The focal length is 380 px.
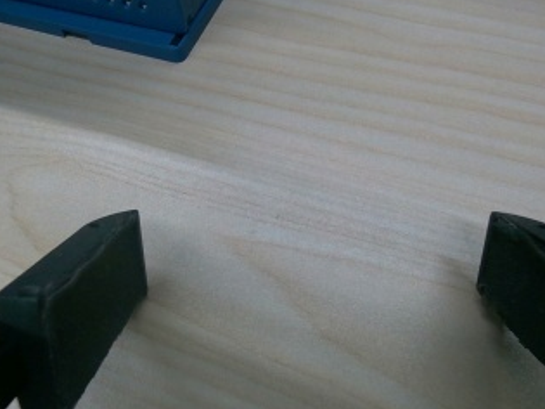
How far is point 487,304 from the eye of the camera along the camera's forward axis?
0.098 meters

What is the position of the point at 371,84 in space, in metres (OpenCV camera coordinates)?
(0.036, -0.043, 0.135)

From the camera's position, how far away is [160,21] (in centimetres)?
14.0

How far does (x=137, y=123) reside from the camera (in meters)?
0.130

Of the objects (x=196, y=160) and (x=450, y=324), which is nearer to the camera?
(x=450, y=324)

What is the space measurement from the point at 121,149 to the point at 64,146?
0.065 ft

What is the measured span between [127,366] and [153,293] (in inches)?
0.73

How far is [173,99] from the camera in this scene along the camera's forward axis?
0.135 metres

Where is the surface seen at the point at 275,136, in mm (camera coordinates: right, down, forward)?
(1, -23, 126)

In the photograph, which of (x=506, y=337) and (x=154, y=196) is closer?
(x=506, y=337)

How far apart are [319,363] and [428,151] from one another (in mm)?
74

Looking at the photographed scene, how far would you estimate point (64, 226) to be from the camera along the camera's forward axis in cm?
11.3

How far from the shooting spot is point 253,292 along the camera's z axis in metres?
0.102

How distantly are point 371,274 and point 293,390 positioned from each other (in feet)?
0.118

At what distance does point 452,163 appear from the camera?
0.388ft

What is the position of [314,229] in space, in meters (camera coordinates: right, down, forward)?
(0.012, 0.007, 0.109)

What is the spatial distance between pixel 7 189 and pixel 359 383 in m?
0.119

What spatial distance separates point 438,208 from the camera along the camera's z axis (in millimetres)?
111

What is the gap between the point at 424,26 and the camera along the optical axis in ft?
0.486

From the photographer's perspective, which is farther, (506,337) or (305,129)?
(305,129)

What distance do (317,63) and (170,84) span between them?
5.5cm
